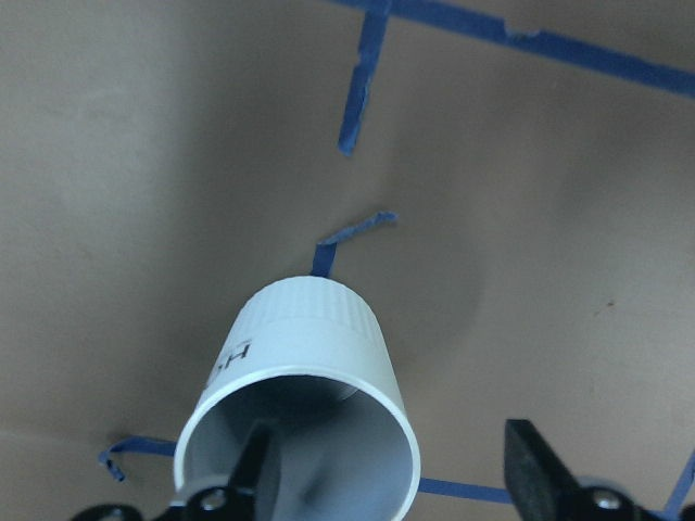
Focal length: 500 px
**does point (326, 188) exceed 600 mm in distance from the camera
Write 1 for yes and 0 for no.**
0

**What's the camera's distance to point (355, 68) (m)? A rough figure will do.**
0.22 m.

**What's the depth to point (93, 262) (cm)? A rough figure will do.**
24 cm.

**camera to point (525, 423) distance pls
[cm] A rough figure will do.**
15 cm.

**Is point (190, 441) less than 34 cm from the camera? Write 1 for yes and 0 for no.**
1

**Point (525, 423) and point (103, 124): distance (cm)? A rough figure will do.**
21 cm.

